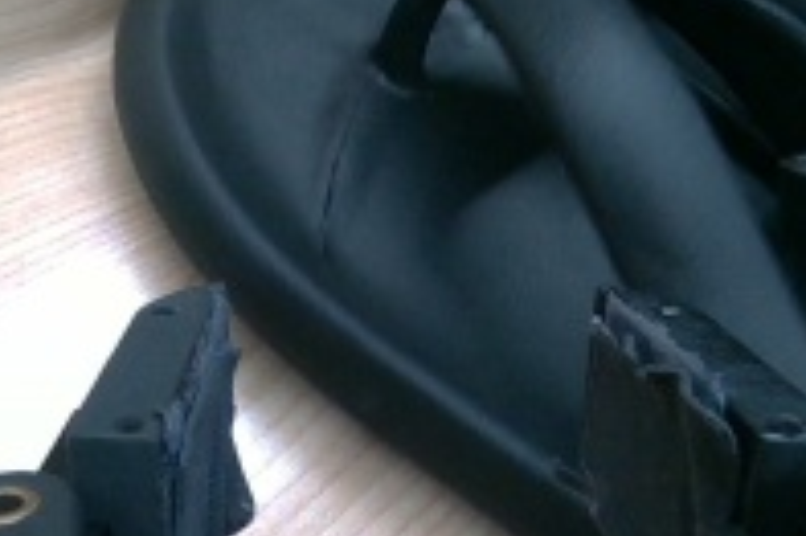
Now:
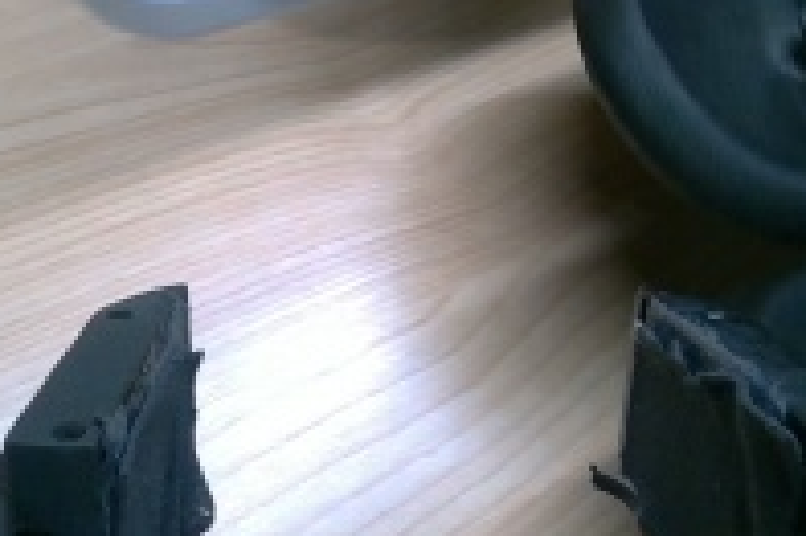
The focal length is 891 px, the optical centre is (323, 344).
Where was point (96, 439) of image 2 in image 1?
on the gripper
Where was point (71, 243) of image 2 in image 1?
out of view
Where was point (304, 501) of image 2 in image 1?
out of view
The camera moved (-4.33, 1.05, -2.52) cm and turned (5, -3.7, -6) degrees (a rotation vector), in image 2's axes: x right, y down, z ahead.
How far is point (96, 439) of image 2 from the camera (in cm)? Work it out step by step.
Match in image 1: it moves with the camera, so can't triangulate
Depth ≈ 7.2 cm
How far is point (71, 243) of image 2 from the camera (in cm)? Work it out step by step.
Match in image 1: out of view, so can't triangulate
Depth ≈ 19.5 cm
